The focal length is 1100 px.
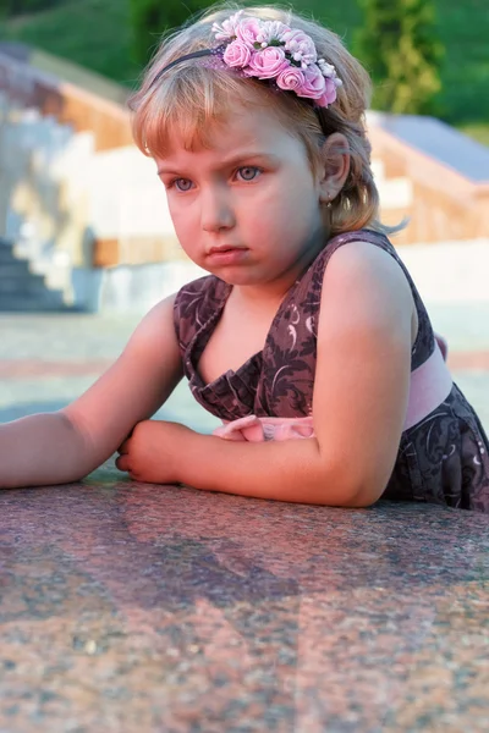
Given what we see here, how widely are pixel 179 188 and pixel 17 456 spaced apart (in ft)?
2.06

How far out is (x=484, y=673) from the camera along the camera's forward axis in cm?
126

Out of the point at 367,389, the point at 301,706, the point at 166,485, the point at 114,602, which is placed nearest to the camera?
the point at 301,706

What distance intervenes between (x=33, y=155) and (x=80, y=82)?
1.18 m

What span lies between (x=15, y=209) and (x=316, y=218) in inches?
443

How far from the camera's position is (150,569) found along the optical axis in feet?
5.28

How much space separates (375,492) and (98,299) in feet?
33.5

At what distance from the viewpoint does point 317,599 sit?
150 cm

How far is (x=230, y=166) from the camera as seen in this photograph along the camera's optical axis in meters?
2.07

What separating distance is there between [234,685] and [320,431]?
86 centimetres

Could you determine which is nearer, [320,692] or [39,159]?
[320,692]

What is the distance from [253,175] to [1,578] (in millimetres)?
913

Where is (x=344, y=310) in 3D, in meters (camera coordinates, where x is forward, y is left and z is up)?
(2.01, -0.18, 0.10)

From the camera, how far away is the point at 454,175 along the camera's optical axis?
1213cm

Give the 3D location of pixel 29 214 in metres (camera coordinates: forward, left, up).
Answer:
(12.90, 2.51, 1.78)

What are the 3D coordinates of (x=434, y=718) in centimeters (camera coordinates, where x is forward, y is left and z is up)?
(114, -20, -36)

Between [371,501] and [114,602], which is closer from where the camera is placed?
[114,602]

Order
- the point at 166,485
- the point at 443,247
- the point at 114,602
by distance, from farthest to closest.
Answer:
the point at 443,247 → the point at 166,485 → the point at 114,602

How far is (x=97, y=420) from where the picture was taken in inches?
93.4

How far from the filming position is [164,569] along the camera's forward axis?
1609mm

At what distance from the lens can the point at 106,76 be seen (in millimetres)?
21750

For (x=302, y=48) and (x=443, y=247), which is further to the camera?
(x=443, y=247)

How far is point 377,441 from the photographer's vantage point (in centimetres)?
200
